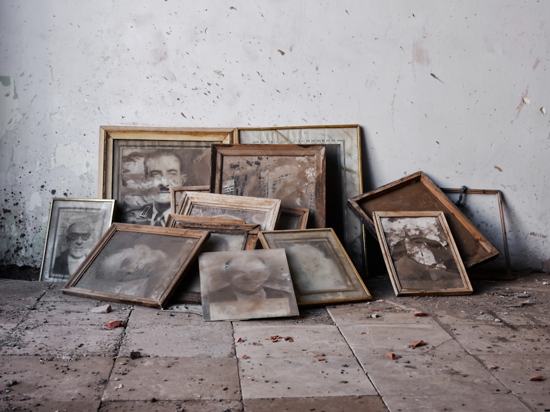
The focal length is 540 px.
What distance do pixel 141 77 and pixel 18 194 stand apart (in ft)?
4.10

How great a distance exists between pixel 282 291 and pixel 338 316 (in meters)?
0.36

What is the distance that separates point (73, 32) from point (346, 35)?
1.99 meters

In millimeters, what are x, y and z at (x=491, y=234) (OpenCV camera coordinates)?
(1693, 226, 4283)

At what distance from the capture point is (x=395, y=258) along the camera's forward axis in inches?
146

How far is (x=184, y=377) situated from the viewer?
2282mm

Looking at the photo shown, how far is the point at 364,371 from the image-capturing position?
239 cm

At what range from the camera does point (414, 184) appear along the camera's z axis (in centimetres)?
415

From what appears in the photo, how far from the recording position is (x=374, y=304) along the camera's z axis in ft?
11.2

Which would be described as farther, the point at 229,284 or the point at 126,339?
the point at 229,284

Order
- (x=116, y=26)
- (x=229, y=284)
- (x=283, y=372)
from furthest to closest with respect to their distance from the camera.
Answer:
1. (x=116, y=26)
2. (x=229, y=284)
3. (x=283, y=372)

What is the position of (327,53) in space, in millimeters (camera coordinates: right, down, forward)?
(389, -1134, 4051)

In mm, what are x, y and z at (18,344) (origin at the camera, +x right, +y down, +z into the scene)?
(-1225, 664, 2577)

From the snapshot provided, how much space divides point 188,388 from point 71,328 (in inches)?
38.1

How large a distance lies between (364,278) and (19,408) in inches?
103

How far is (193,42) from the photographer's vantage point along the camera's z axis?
3.97 meters

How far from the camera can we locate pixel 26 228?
3.98m

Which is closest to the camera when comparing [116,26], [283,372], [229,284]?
[283,372]

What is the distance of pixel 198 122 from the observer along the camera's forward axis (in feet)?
13.3

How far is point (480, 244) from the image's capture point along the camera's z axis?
12.9 ft

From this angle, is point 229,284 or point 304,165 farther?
point 304,165

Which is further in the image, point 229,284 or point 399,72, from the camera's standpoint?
point 399,72

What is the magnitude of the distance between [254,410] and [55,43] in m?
3.08
